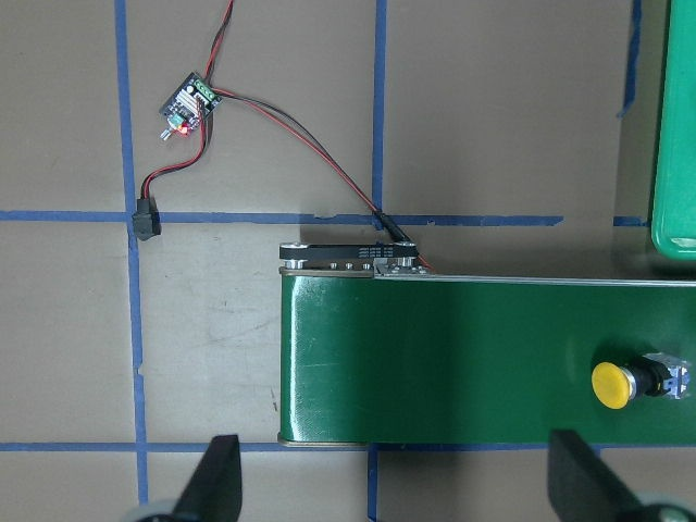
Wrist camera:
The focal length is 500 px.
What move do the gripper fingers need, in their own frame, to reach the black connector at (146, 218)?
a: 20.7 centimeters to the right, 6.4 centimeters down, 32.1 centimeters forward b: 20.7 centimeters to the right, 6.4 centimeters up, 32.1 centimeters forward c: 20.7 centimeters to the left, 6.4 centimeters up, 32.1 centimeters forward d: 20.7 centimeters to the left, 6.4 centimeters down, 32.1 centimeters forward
c
